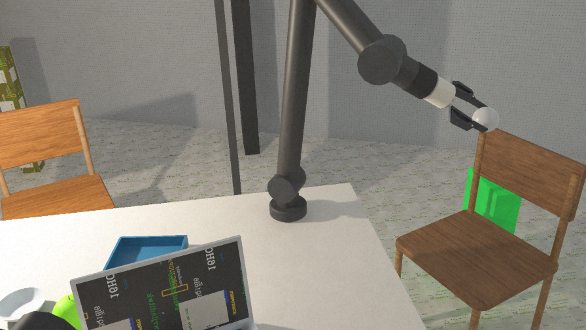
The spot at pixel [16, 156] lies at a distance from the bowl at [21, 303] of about 132 cm.
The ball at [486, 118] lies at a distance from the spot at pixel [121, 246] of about 96 cm.
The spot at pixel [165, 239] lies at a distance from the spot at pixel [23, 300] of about 35 cm.
